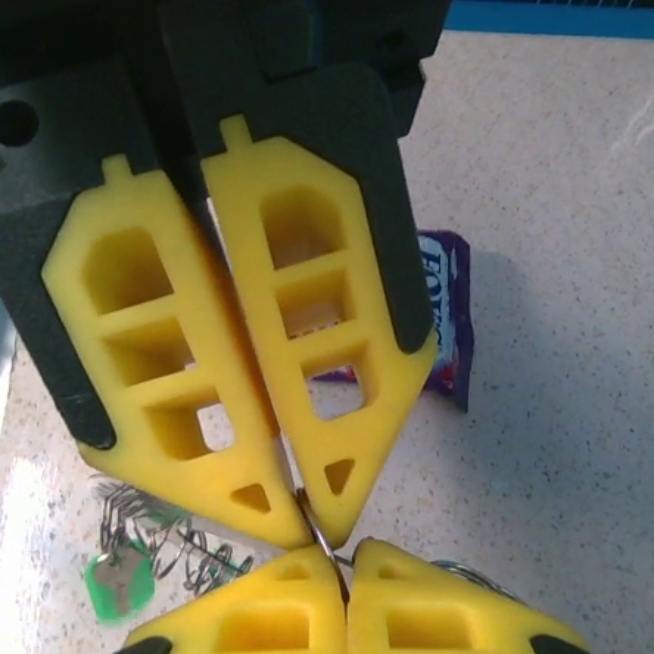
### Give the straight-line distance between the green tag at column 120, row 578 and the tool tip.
roughly 24.0 cm

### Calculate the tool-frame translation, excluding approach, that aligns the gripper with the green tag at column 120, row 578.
left: 11.3 cm, down: 15.6 cm

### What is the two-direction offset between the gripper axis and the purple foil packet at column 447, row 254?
right: 7.0 cm, down: 3.7 cm

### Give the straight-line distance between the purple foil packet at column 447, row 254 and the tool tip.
roughly 32.6 cm

